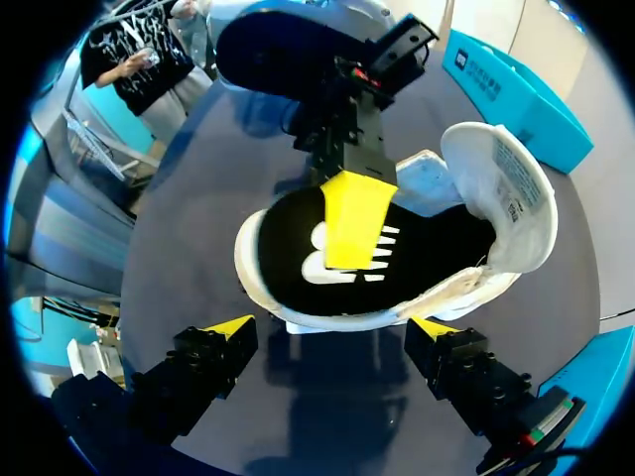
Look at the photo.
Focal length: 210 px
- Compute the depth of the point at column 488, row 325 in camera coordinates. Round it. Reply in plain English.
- The depth at the point at column 488, row 325 is 7in.
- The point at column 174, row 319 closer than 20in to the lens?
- yes
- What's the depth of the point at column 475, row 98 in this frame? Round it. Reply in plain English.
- From the look of it, the point at column 475, row 98 is 11in from the camera.
